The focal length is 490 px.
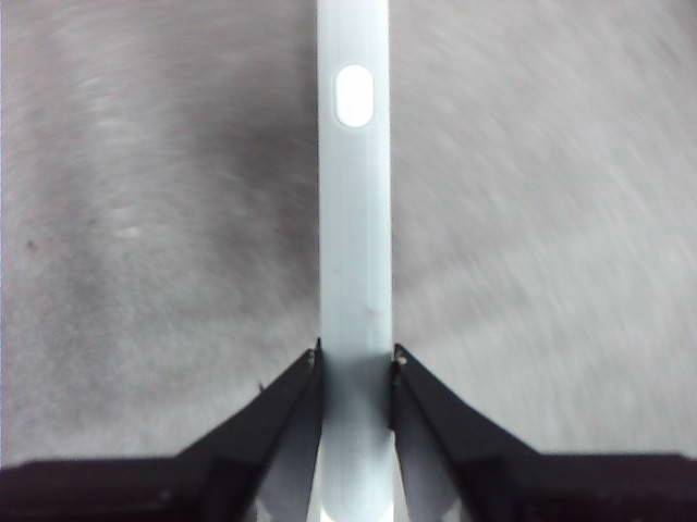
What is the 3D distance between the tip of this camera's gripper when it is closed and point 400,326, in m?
0.127

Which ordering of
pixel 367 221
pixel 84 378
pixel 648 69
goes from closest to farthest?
pixel 367 221 → pixel 84 378 → pixel 648 69

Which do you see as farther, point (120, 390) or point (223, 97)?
point (223, 97)

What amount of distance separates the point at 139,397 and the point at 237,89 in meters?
0.160

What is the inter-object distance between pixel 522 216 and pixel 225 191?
15.7 centimetres

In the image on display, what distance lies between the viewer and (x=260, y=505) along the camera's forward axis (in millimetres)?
78

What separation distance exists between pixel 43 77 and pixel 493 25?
0.243 metres

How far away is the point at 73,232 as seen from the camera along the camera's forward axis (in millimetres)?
236

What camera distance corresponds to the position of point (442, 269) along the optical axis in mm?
257

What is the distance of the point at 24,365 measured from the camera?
222 millimetres

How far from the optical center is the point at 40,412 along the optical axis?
8.63 inches

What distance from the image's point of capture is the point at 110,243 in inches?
9.33

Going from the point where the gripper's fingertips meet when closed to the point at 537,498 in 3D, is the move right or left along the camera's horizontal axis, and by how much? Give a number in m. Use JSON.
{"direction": "right", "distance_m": 0.018}

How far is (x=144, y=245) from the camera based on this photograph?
0.239 m

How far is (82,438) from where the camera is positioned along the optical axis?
219 millimetres

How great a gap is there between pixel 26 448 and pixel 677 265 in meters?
0.337

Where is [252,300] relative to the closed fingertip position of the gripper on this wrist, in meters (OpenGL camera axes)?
(-0.052, 0.011, -0.118)

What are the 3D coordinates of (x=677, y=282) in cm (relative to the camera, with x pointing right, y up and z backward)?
(17.7, -1.1, -27.4)

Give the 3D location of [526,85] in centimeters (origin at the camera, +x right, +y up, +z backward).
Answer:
(9.7, 10.1, -28.3)

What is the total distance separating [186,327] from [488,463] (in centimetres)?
19.6

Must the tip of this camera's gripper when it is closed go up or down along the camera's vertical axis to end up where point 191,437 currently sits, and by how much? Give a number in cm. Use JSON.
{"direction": "down", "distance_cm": 5.1}

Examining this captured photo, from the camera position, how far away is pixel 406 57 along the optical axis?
0.909 ft

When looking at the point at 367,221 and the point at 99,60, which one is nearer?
the point at 367,221

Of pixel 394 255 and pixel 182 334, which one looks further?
pixel 394 255

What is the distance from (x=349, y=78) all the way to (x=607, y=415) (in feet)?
0.745

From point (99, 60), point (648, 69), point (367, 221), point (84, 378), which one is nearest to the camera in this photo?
point (367, 221)

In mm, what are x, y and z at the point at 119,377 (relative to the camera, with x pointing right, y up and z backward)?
(-108, -53, -226)
